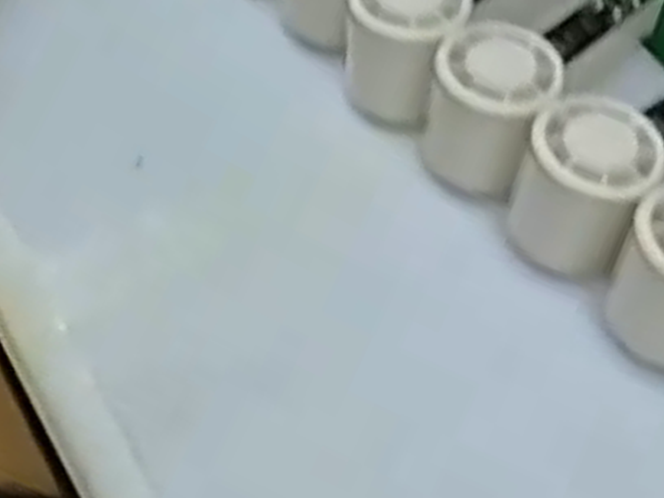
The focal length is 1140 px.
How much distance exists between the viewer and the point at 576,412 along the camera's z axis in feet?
1.50

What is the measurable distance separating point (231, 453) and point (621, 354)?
16.5 cm

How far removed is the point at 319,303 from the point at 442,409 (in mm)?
75

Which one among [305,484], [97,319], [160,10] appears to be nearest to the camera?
[305,484]

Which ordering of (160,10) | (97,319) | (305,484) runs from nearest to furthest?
(305,484) → (97,319) → (160,10)

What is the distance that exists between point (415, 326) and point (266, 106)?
147 mm

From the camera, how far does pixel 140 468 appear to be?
0.46 metres

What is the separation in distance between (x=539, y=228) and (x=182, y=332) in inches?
6.25

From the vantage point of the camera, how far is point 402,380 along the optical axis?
18.58 inches

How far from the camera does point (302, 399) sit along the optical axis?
1.546 ft

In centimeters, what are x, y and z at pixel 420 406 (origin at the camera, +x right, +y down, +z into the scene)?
(3.6, 6.4, 46.3)

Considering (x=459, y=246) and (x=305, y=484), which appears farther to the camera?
(x=459, y=246)

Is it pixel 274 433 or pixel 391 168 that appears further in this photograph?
pixel 391 168

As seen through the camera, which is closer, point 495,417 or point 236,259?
point 495,417

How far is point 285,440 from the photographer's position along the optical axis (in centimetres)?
45.9

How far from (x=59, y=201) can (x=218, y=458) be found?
15.0 cm

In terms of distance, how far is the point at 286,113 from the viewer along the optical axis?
56.4 centimetres

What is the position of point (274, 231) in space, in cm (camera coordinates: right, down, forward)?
(-2.6, -0.8, 52.1)

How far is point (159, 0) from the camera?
609 mm

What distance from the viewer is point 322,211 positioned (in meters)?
0.53

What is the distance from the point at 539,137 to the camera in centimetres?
46.5

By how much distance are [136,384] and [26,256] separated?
0.274 feet

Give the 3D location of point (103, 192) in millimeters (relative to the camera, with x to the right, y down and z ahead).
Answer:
(-105, -26, 534)
